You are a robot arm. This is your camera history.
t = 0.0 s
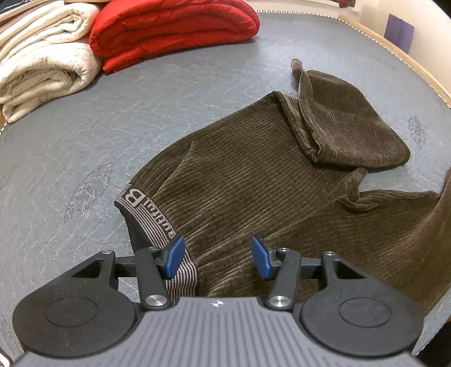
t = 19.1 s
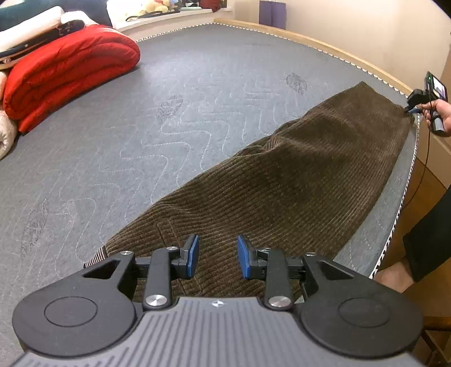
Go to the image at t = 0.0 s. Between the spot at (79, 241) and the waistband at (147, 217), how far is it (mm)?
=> 145 millimetres.
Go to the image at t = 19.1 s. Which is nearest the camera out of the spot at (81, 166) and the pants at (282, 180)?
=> The pants at (282, 180).
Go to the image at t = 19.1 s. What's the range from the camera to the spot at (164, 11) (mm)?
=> 1073 millimetres.
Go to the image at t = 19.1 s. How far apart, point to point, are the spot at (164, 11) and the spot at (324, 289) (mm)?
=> 1703 millimetres.
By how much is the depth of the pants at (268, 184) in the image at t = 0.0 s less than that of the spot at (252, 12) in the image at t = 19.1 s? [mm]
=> 942 millimetres.
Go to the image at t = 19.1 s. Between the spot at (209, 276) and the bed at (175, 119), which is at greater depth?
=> The bed at (175, 119).
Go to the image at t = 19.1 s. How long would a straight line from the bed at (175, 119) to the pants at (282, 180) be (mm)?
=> 295 millimetres.
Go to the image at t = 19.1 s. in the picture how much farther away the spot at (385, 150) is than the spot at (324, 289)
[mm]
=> 318 millimetres.
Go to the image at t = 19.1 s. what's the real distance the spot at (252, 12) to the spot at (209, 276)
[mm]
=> 1853 millimetres.
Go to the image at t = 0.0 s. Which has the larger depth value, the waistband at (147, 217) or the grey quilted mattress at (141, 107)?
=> The grey quilted mattress.
